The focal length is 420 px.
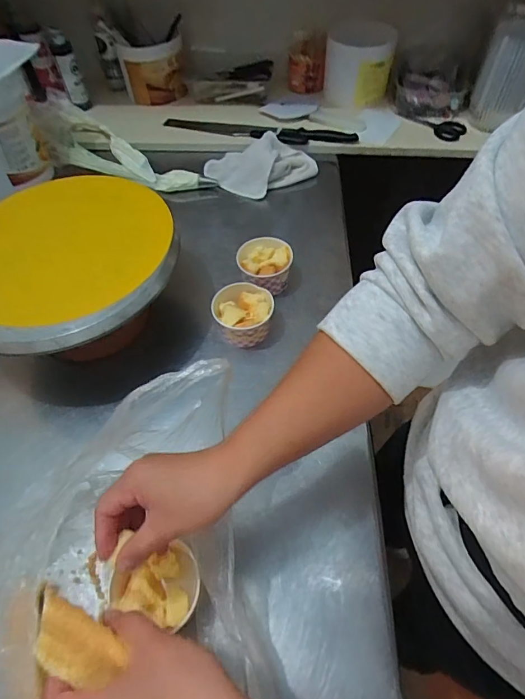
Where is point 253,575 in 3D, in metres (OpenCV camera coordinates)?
(-0.009, 0.229, 0.422)

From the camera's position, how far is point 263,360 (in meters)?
0.573

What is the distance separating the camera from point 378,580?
0.417 metres

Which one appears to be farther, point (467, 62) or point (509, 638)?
point (467, 62)

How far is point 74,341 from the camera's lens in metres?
0.447

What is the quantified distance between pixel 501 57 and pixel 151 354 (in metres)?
0.846

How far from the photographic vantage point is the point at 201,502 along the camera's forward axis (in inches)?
11.92

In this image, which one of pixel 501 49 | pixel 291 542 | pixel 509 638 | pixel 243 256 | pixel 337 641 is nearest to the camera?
pixel 509 638

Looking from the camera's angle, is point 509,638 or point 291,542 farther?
point 291,542

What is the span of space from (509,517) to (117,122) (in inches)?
37.81

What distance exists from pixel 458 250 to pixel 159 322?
46.9 cm

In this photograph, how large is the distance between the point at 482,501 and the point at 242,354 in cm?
36.9

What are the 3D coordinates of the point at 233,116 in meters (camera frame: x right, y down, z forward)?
(-0.064, -0.520, 0.927)

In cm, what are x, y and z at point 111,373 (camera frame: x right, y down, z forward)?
(-20.9, 3.3, 57.5)

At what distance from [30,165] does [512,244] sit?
820 mm

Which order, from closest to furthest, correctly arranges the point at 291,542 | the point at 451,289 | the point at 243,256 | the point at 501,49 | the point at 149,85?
the point at 451,289 → the point at 291,542 → the point at 243,256 → the point at 501,49 → the point at 149,85

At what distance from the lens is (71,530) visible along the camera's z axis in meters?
0.447

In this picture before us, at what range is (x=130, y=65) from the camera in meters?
0.886

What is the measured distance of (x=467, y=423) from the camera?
0.944 feet

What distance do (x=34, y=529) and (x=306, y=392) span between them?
236mm

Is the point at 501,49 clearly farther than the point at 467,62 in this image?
No

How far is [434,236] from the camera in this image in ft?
0.892

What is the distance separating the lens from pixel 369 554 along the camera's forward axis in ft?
1.416
